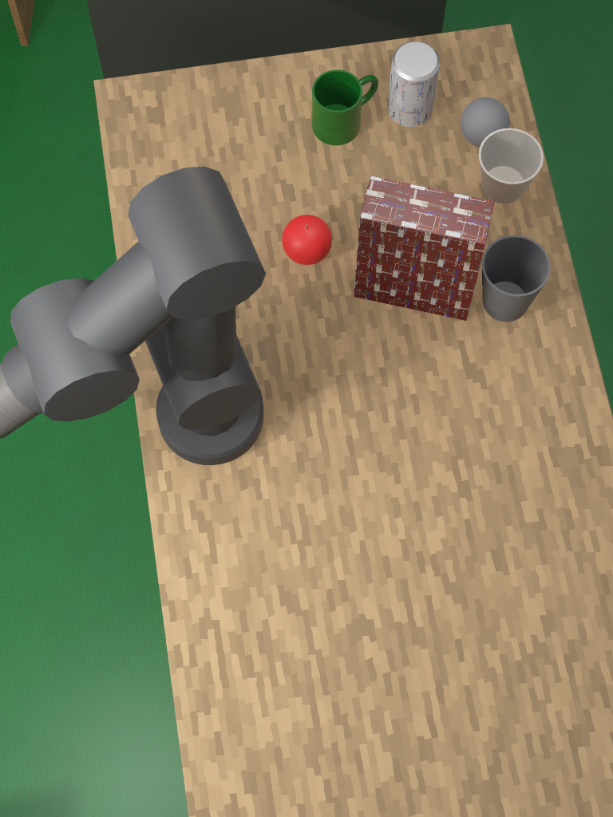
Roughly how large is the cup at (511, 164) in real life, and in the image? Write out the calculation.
Physical size ≈ 10.1 cm
Endpoints: (511, 128), (511, 202)
Size in pixels = 202 - 128 = 74 px
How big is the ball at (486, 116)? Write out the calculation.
Physical size ≈ 6.7 cm
Endpoints: (462, 132), (504, 106)
Size in pixels = √((504 - 462)² + (132 - 106)²) = 49 px
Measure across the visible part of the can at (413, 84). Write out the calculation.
Physical size ≈ 6.4 cm
Endpoints: (390, 81), (436, 87)
Size in pixels = √((436 - 390)² + (87 - 81)²) = 46 px
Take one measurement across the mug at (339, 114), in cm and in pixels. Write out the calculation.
Physical size ≈ 10.3 cm
Endpoints: (335, 144), (347, 72)
Size in pixels = √((347 - 335)² + (144 - 72)²) = 73 px
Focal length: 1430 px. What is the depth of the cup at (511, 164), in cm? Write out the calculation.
Distance from the camera = focal length × physical size / size in pixels = 1430 × 10.1 / 74 = 195.2 cm
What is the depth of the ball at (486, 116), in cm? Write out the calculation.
Distance from the camera = focal length × physical size / size in pixels = 1430 × 6.7 / 49 = 195.5 cm
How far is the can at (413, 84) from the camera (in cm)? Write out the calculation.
Distance from the camera = focal length × physical size / size in pixels = 1430 × 6.4 / 46 = 199.0 cm
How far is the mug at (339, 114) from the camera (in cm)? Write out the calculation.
Distance from the camera = focal length × physical size / size in pixels = 1430 × 10.3 / 73 = 201.8 cm
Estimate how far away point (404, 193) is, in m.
1.778
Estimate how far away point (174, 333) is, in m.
1.594
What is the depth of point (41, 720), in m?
2.431
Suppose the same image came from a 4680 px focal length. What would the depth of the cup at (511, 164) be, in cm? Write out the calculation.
Distance from the camera = focal length × physical size / size in pixels = 4680 × 10.1 / 74 = 638.8 cm
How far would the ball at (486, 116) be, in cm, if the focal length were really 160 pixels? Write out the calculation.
Distance from the camera = focal length × physical size / size in pixels = 160 × 6.7 / 49 = 21.9 cm
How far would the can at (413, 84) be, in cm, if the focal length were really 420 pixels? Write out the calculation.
Distance from the camera = focal length × physical size / size in pixels = 420 × 6.4 / 46 = 58.4 cm
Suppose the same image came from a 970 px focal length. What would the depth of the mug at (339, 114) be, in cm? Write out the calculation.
Distance from the camera = focal length × physical size / size in pixels = 970 × 10.3 / 73 = 136.9 cm
